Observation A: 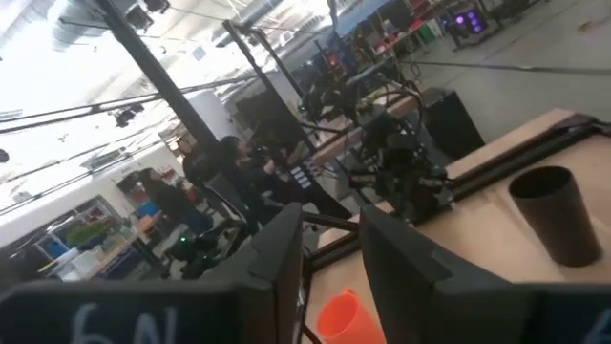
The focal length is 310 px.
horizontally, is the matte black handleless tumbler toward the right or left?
right

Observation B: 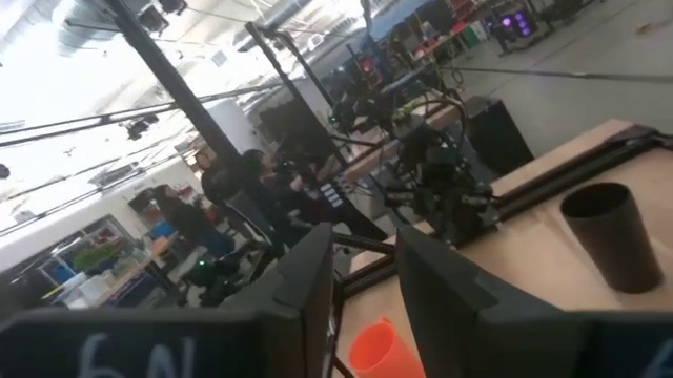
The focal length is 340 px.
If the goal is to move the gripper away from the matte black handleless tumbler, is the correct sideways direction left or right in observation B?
left

